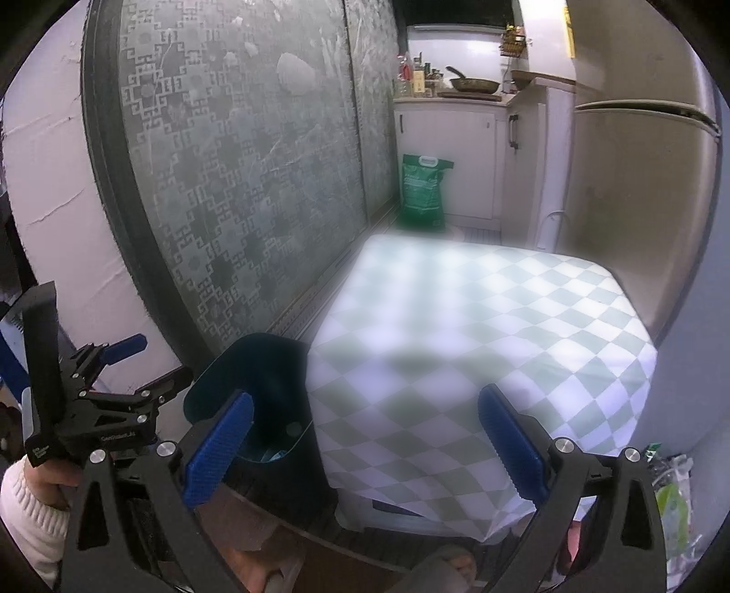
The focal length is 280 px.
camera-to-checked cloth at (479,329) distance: 208 millimeters.
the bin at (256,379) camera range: 527 millimeters.
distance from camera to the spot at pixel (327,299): 967 millimeters.
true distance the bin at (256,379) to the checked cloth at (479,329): 464 millimeters.
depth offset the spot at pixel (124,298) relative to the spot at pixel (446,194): -1108 millimeters.
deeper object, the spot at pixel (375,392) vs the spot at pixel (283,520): The spot at pixel (283,520).
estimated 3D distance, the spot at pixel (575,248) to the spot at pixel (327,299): 771 millimeters.
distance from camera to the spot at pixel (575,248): 403 millimeters.
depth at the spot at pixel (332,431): 213 millimeters.
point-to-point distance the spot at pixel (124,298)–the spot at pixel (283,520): 512 millimeters.
